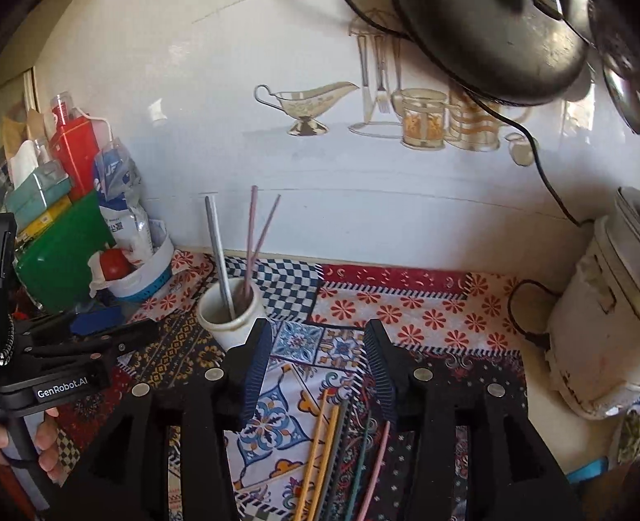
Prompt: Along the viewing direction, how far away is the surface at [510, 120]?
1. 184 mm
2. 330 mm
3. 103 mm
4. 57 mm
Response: 1

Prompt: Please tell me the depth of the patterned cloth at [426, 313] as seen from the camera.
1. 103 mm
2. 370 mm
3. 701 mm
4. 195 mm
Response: 2

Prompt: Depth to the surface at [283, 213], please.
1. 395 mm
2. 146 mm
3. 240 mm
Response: 1

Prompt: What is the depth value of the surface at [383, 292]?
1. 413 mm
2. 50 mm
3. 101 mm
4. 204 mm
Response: 1

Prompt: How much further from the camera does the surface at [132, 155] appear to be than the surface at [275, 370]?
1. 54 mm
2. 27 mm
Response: 1

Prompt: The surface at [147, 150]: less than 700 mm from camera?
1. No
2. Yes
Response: 2

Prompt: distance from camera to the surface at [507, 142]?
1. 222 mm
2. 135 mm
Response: 1

